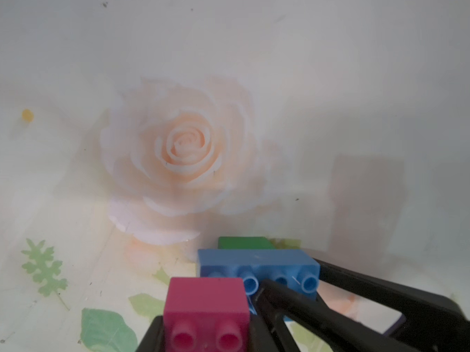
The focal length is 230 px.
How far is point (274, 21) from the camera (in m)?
0.138
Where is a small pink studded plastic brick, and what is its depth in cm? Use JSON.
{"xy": [206, 311], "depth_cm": 8.4}
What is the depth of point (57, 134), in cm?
13.3
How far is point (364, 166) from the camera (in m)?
0.162
